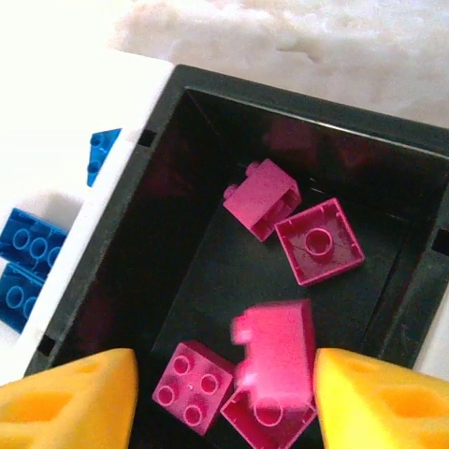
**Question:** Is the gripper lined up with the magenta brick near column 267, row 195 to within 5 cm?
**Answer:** Yes.

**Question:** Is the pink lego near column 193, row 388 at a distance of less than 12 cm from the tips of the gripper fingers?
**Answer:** Yes.

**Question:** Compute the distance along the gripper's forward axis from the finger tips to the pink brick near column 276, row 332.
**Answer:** About 3.2 cm.

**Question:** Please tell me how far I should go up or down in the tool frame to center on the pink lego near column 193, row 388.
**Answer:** It's 7.3 cm down in the gripper's frame.

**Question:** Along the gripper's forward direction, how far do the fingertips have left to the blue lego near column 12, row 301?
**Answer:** Approx. 11.2 cm.

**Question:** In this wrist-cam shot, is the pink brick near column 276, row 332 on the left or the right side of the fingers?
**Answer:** It's right for the pink brick near column 276, row 332.

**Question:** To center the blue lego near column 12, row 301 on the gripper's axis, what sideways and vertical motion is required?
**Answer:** You'd move 12.8 cm left and 6.4 cm down.

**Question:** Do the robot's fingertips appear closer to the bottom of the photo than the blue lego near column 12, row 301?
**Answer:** Yes.

